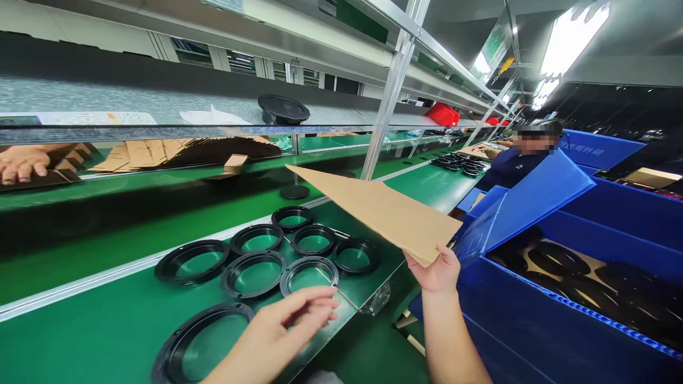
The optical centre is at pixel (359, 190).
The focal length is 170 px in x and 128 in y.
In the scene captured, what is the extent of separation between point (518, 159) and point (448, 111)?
68.1 centimetres

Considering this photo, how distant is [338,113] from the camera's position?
655 millimetres

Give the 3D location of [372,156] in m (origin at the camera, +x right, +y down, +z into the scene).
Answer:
(0.055, -0.196, 0.744)

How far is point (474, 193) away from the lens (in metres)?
1.13

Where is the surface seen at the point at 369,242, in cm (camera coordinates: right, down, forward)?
(2.5, 19.5, 48.0)

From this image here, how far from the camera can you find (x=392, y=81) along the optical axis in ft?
1.79

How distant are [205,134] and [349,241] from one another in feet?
1.61

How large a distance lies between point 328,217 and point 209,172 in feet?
2.35

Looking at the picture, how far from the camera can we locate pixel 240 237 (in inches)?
17.64

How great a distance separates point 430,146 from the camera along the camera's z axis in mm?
3634

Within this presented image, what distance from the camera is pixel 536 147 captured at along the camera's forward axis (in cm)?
101.5

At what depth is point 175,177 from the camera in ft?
2.69

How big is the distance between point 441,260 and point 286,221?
47.9 centimetres

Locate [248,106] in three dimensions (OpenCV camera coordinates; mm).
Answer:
(-296, -296, 450)

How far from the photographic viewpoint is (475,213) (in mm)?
858

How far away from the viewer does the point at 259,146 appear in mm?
1016
